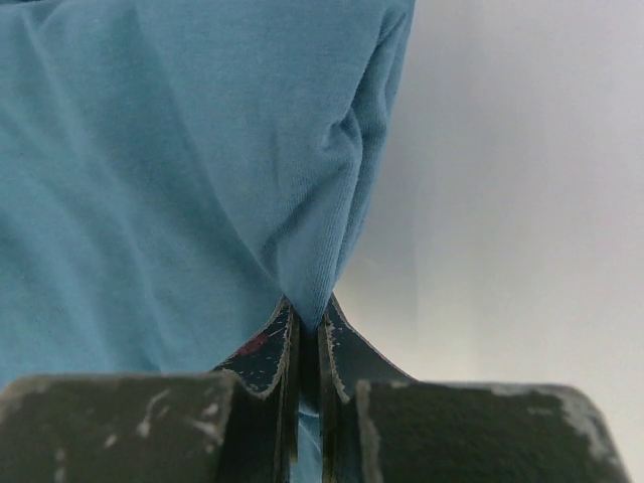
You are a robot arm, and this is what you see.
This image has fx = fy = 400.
[INFO] camera proximity the spot at (420,351) vs the spot at (524,430): The spot at (524,430).
[INFO] front-most of the spot at (269,67), the spot at (524,76): The spot at (269,67).
[INFO] larger camera distance the spot at (420,314) or the spot at (391,423): The spot at (420,314).
[INFO] the spot at (519,112) distance from viewpoint: 18.1 centimeters.
[INFO] the spot at (420,314)–the spot at (269,67) distance: 16.3 centimeters.
[INFO] est. distance the spot at (420,351) to the spot at (524,76): 16.2 centimeters.
[INFO] the spot at (391,423) / the spot at (524,430) distance: 1.1 centimeters.
